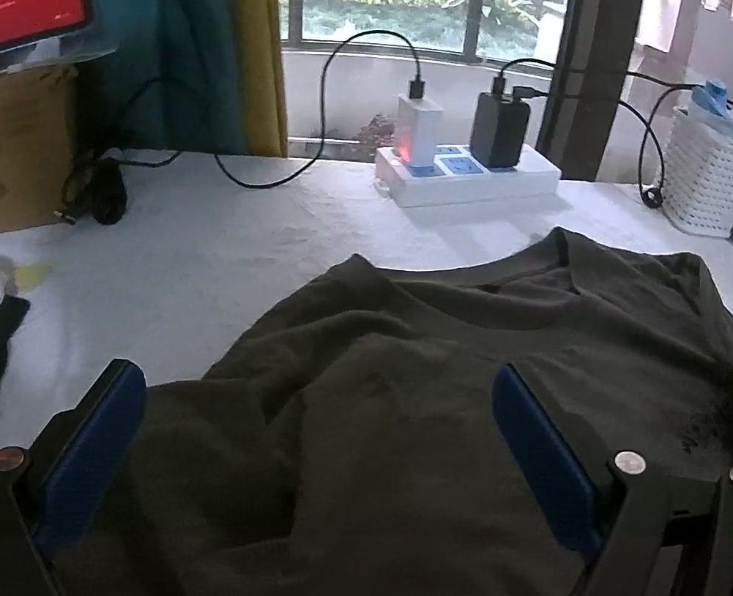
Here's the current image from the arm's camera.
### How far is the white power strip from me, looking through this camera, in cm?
39.7 cm

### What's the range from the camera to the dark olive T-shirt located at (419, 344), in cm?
26.9 cm

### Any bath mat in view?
No

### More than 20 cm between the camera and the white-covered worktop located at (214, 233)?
Yes

